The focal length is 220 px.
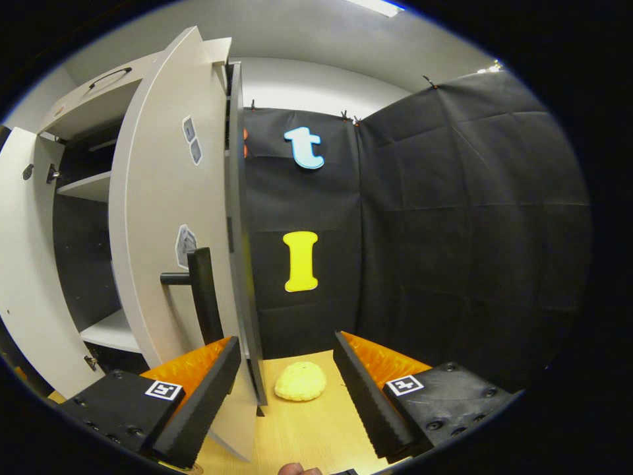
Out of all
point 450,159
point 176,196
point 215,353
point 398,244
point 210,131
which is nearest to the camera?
point 215,353

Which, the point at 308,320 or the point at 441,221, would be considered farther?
the point at 308,320

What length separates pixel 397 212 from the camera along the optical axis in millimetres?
958

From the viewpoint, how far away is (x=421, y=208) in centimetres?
84.1

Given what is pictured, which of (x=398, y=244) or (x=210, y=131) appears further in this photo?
(x=398, y=244)

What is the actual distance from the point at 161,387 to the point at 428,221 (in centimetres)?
94.6

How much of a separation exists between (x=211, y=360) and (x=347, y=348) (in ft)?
0.278

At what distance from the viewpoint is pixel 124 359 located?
405 millimetres

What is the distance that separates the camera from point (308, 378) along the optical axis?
55.0 centimetres

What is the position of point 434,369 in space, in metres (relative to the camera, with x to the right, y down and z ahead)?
(0.062, 0.070, 0.072)

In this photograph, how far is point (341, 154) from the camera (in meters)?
1.135

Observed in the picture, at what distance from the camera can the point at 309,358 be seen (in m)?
0.804

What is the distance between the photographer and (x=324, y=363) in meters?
0.764

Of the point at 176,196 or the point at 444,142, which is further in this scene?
the point at 444,142

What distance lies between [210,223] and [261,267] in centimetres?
74.8

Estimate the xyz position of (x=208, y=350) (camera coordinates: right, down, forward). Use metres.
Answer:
(-0.066, 0.084, 0.105)

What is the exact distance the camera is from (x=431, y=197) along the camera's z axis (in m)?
0.787

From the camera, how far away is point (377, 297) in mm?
1070

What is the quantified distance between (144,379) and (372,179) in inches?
46.50

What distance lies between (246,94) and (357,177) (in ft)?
2.943

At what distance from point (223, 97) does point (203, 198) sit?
10.88 inches

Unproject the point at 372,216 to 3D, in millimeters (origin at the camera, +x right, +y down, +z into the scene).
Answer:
(301, -125, 1100)

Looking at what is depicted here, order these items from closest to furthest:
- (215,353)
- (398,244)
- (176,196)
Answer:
(215,353), (176,196), (398,244)
